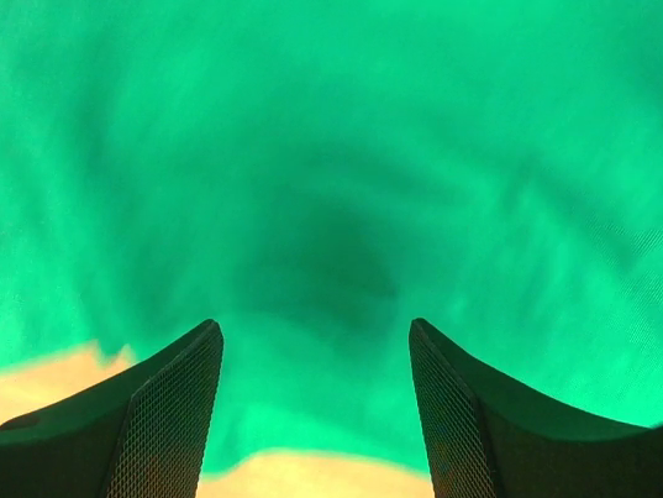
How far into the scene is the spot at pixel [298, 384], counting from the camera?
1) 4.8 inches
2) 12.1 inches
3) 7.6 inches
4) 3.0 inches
3)
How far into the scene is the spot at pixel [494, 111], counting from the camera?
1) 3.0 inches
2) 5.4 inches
2)
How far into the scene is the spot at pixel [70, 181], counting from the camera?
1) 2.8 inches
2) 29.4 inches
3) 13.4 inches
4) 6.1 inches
4)
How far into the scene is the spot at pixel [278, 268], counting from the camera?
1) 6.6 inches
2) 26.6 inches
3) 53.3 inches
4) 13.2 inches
1)
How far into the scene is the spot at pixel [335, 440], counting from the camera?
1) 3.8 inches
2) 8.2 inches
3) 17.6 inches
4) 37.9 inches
2)
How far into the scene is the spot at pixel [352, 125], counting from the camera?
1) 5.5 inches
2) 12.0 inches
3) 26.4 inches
1)
